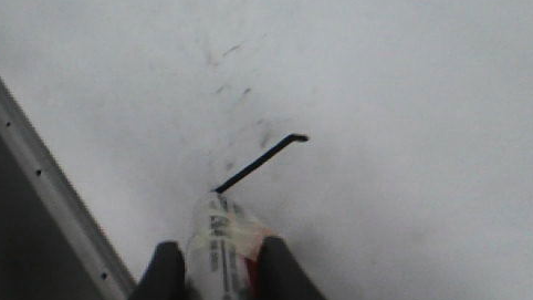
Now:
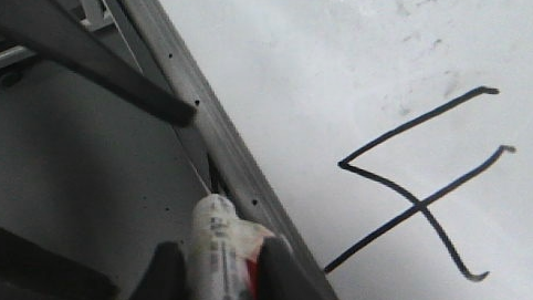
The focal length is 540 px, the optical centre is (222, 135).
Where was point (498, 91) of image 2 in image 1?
[306, 138]
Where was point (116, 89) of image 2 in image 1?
moved
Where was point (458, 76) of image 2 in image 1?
[269, 125]
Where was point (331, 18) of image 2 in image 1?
[150, 74]
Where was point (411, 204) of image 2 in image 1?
hidden
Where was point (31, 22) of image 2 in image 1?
moved
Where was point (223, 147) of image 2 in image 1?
[70, 219]
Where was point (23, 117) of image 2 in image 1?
out of view
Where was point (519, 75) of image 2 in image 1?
[322, 119]
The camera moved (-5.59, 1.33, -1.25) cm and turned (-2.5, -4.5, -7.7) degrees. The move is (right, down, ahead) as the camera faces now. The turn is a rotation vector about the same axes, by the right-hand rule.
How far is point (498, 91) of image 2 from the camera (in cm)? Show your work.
Same point in image 1: (306, 138)
Lens distortion: small
With the camera's turn undone = (306, 138) rotated by (2.5, 4.5, 7.7) degrees = (350, 129)
Shift in x = 350 - 498 = -148 px
Pixels from centre = 350 - 222 = 128 px
Depth = (focal length × move right - pixels from centre × move ahead) / shift = (540 × (-5.59) - 128 × (-1.25)) / (-148) = (-3018.6 - (-160)) / (-148) = -2858.6 / (-148) = 19.3 cm
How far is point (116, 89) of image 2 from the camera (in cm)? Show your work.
Same point in image 1: it moved, so can't triangulate
Estimated depth ≈ 12.6 cm
